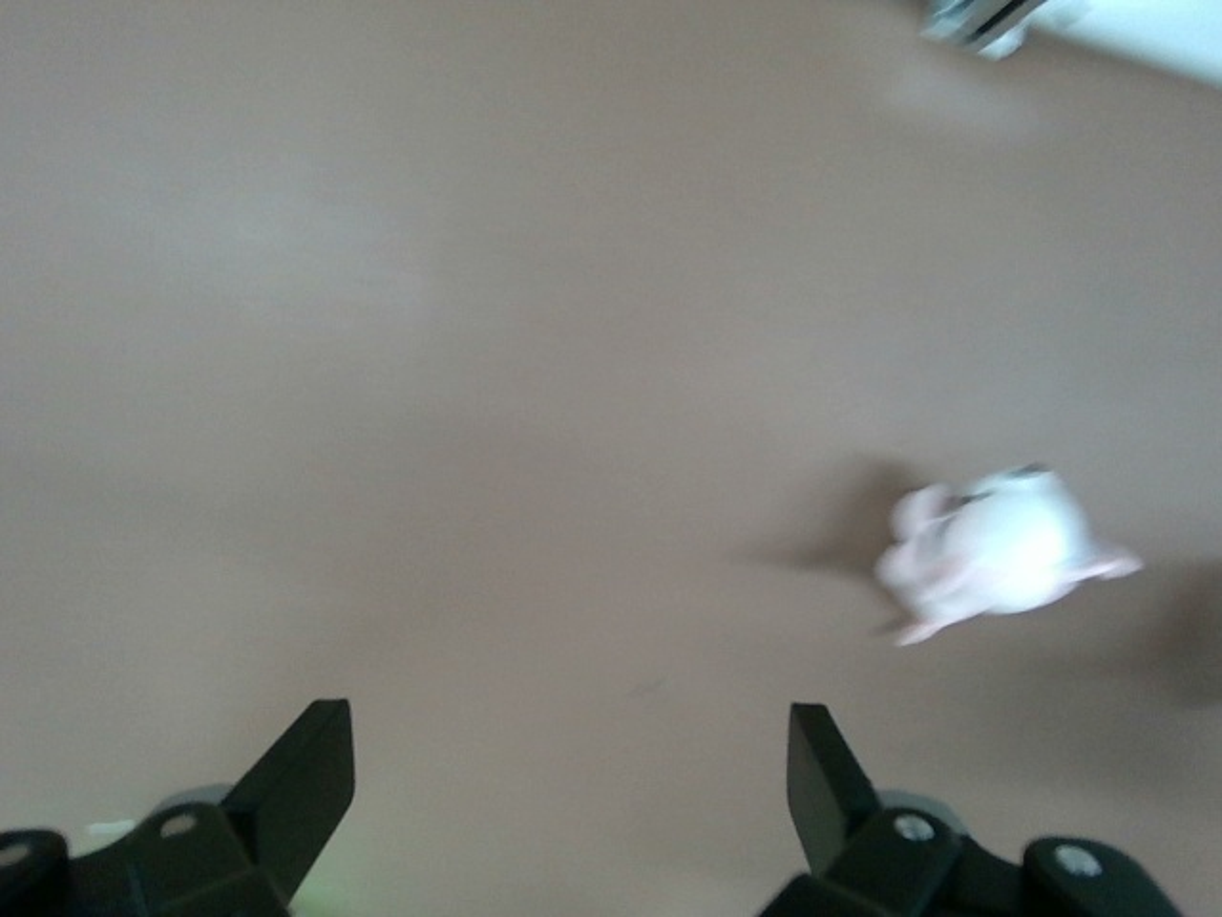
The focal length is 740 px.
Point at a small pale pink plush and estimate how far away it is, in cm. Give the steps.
Location: (1003, 545)
Edges: (983, 477), (1021, 612)
Size in pixels = sqrt((1021 - 983)**2 + (612 - 477)**2) = 140 px
Real size ~ 10.7 cm
Distance from the camera = focal length * real size / size in pixels = 740 * 10.7 / 140 = 56.6 cm
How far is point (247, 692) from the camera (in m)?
0.680
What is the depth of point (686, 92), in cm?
63.4
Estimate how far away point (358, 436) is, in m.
0.656
